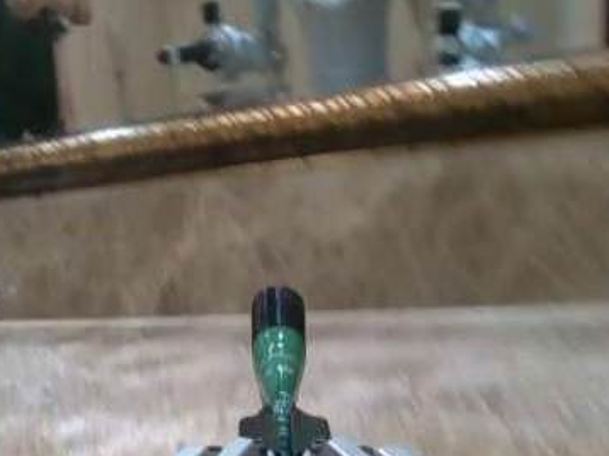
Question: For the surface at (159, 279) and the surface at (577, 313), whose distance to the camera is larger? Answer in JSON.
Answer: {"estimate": "surface at (159, 279)"}

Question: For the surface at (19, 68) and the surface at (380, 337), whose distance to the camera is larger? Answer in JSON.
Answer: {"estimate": "surface at (19, 68)"}

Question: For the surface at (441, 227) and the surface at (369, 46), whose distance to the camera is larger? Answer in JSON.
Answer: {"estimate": "surface at (369, 46)"}

